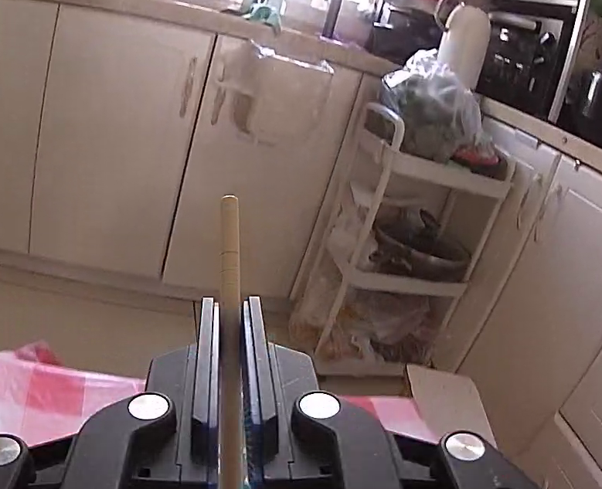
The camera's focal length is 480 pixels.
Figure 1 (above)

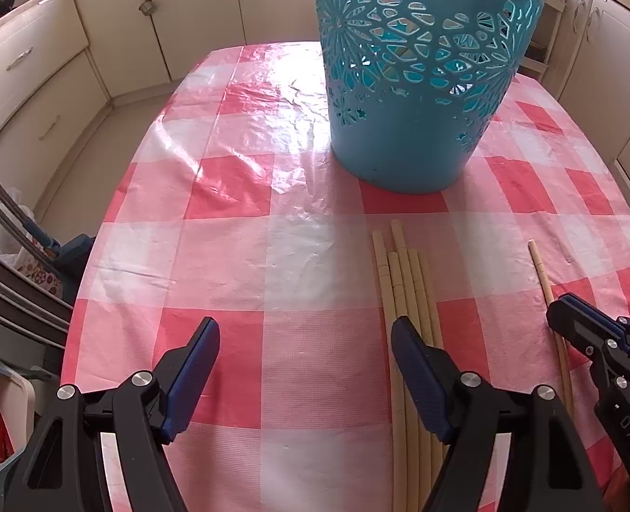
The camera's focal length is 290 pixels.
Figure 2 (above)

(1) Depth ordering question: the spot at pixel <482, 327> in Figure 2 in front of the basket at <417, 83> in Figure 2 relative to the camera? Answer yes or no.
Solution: No.
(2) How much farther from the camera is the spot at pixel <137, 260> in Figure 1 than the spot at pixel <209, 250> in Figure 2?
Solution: 41.5 inches.
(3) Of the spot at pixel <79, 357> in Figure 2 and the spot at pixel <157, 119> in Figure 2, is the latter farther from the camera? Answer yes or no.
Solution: Yes.
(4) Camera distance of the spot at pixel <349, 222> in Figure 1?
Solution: 43.5 inches.
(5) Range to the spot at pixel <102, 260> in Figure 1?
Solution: 46.5 inches.
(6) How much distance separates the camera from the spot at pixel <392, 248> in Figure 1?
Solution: 43.0 inches.
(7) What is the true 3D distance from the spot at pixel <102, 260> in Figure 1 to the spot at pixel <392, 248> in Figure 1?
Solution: 29.2 inches.
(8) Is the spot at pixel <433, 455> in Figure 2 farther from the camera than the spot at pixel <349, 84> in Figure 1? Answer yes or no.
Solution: No.
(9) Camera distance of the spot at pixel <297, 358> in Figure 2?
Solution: 4.8 inches.
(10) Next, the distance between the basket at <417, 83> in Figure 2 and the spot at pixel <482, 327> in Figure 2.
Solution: 4.8 inches.
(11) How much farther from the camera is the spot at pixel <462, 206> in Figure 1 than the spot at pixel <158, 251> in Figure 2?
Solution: 43.1 inches.
